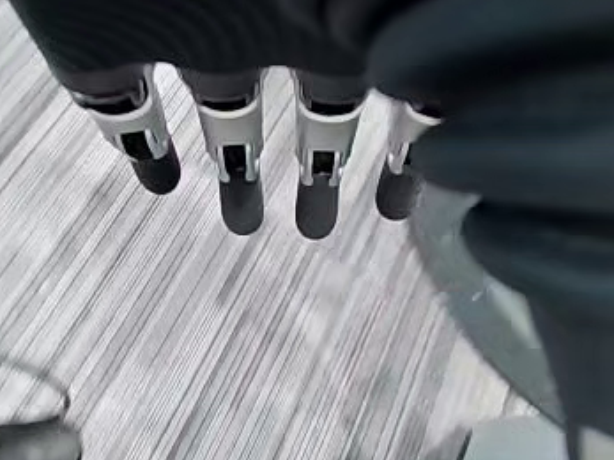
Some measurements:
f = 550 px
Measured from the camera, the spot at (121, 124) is 0.128 m away.
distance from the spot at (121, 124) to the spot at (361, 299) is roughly 0.522 m
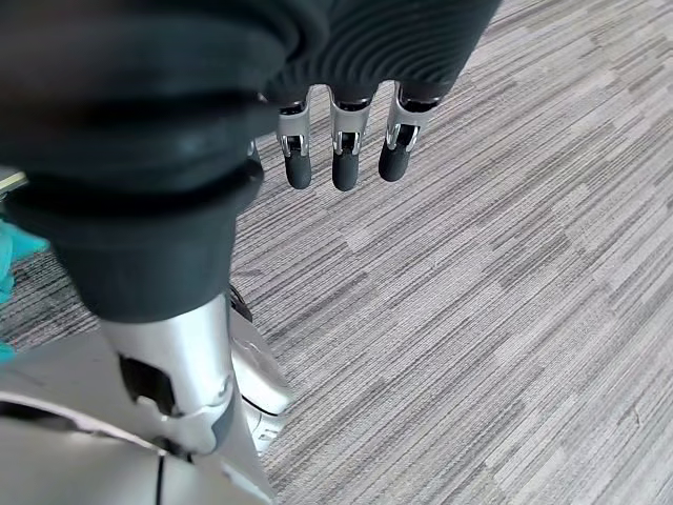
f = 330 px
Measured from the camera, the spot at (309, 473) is 0.534 m away.
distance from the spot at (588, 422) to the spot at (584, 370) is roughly 0.100 m
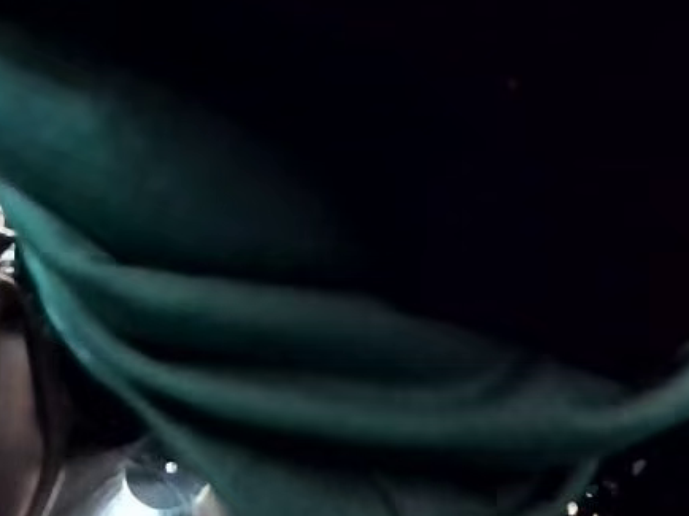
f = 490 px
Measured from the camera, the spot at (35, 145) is 0.074 m away.
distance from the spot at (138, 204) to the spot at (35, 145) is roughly 0.015 m
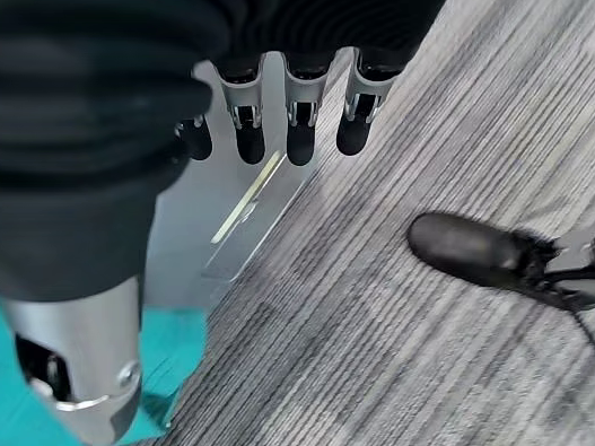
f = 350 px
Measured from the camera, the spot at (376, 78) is 0.137 m away.
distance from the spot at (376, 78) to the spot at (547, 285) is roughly 0.307 m
